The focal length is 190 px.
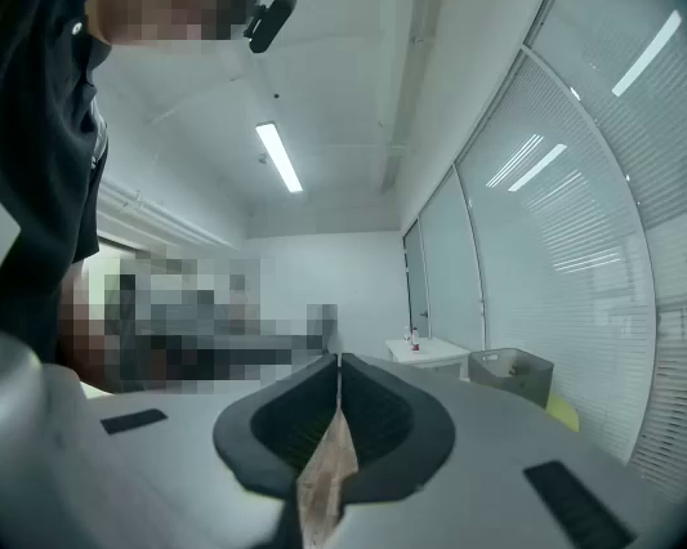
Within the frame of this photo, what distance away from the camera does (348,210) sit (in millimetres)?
3604

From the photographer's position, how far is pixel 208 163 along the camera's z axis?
234.4 cm

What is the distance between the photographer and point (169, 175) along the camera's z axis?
5.708 ft

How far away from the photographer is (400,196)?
3291mm

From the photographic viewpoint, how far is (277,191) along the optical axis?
3391mm

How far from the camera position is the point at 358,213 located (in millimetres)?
3588

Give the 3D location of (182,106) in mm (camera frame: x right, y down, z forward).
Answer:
(-1894, -1940, 1393)

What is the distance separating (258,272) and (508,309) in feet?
11.776

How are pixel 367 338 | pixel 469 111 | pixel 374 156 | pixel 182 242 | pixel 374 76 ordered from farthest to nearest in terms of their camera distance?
pixel 367 338 → pixel 374 156 → pixel 182 242 → pixel 374 76 → pixel 469 111

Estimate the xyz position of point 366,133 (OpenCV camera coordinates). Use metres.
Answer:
(0.339, -1.960, 2.326)

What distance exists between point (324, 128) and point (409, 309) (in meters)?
3.104

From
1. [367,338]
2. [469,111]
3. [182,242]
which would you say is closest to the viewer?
[469,111]

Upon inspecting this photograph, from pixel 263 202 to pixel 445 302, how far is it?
145.50 inches

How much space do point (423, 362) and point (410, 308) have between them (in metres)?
1.882

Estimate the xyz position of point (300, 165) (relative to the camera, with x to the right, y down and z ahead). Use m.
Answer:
(-0.694, -1.781, 2.874)

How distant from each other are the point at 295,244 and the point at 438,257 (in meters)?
2.482

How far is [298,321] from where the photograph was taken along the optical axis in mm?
3309

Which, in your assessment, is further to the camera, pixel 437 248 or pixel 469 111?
pixel 437 248

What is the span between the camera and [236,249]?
9.368ft

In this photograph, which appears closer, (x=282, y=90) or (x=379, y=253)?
(x=282, y=90)

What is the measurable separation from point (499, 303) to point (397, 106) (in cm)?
227.0

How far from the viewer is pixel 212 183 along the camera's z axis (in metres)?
2.520

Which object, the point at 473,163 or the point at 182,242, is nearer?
the point at 473,163
